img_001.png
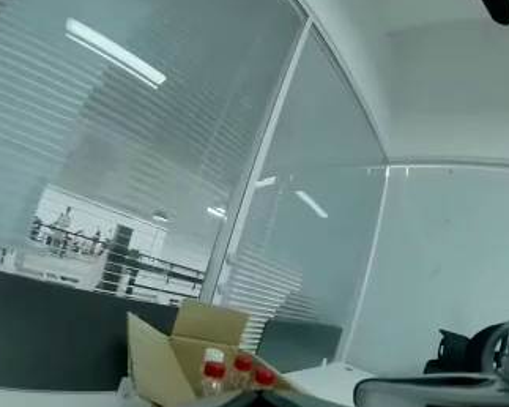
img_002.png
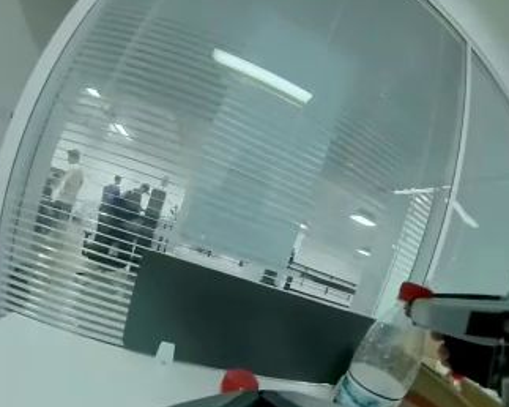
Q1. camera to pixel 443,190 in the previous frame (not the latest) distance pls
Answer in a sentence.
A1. The distance from the camera to pixel 443,190 in the previous frame (not the latest) is 1.52 metres.

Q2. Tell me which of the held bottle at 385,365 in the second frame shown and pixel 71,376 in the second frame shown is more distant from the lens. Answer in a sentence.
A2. Of the held bottle at 385,365 in the second frame shown and pixel 71,376 in the second frame shown, the one farther from the camera is pixel 71,376 in the second frame shown.

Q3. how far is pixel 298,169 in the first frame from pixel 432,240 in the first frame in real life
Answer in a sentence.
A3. The Euclidean distance from pixel 432,240 in the first frame to pixel 298,169 in the first frame measures 1.17 metres.

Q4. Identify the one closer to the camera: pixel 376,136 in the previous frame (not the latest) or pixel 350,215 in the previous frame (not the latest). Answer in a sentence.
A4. Depth-wise, of pixel 376,136 in the previous frame (not the latest) and pixel 350,215 in the previous frame (not the latest), the nearer is pixel 350,215 in the previous frame (not the latest).

